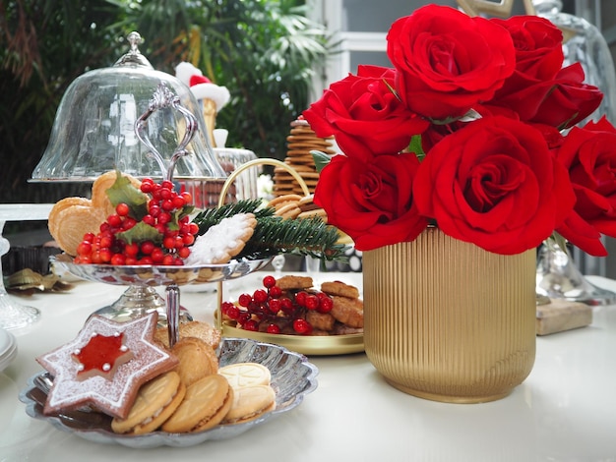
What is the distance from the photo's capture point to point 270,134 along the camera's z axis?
3783 millimetres

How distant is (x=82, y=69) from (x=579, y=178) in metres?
3.40

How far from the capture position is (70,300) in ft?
3.20

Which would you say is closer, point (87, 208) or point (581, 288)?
point (87, 208)

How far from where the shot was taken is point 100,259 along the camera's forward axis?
0.44 m

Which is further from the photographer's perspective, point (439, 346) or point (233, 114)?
point (233, 114)

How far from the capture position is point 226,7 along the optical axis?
355 centimetres

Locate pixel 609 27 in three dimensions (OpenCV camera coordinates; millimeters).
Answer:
(1236, -837, 2123)

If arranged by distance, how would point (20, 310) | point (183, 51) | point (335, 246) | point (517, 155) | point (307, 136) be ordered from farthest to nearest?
point (183, 51) > point (307, 136) > point (20, 310) > point (335, 246) > point (517, 155)

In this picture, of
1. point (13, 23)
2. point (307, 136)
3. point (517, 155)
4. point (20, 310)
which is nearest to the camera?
point (517, 155)

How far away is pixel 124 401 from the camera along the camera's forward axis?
355mm

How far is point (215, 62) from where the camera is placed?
3.61 metres

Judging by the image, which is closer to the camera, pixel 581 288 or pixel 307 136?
pixel 581 288

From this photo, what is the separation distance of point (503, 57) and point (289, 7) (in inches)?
143

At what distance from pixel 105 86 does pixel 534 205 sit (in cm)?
73

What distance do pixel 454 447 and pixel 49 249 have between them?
967 mm

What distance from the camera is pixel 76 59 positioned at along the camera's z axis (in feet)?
10.9

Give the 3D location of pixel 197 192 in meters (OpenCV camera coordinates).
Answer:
(-0.25, -0.09, 1.17)

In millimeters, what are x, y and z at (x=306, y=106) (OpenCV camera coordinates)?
(-11, -894, 3721)

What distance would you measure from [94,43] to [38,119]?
2.23 ft

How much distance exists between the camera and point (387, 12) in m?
3.10

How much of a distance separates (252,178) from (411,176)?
920mm

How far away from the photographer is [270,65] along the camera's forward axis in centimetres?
365
